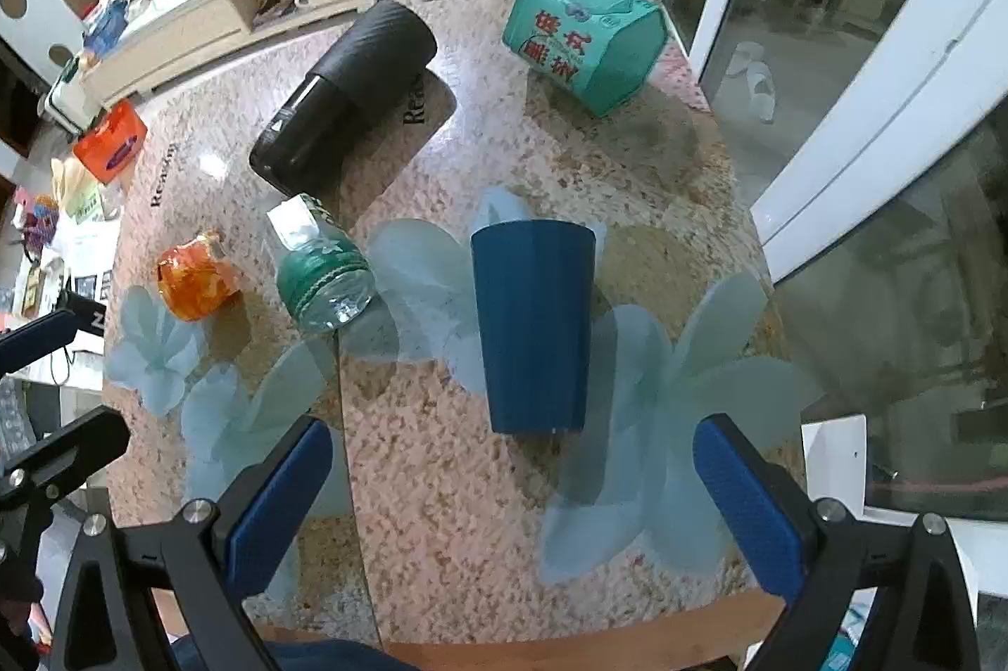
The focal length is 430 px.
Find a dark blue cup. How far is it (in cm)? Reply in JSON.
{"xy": [533, 323], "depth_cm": 21.5}
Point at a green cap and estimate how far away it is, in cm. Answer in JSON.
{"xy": [319, 266], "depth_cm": 22.9}
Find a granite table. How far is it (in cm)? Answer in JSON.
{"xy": [442, 506], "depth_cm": 24.8}
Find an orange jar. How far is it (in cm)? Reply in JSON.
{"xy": [196, 273], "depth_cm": 24.5}
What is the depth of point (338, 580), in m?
0.233
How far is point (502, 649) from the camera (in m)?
0.215
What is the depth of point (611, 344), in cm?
27.2
